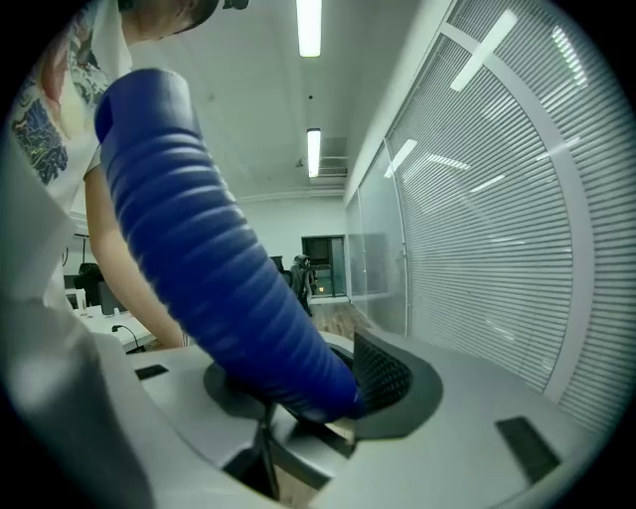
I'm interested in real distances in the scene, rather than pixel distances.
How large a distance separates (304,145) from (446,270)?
3.436 meters

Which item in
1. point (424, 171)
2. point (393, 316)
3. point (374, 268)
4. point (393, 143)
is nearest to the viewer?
point (424, 171)

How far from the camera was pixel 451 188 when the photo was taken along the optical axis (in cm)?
71.6

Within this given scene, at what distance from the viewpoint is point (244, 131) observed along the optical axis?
7.345ft

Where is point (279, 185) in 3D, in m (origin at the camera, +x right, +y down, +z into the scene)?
(-1.125, -1.925, 3.876)

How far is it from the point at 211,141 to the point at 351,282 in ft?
14.982

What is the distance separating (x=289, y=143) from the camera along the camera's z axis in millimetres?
2752

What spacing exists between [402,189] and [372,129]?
1.129 meters

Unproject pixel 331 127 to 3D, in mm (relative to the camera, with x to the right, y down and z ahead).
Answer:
(228, -2552, 2476)

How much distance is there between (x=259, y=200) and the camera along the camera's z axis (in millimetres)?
3943

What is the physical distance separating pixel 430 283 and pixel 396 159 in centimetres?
123.4

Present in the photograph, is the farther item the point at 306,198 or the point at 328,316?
the point at 306,198

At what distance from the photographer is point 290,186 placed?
3866 mm

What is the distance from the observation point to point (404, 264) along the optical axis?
1.325m

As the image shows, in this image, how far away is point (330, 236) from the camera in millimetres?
4179

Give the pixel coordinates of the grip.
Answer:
(214, 263)

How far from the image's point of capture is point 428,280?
1019 millimetres

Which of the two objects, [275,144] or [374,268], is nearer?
[374,268]
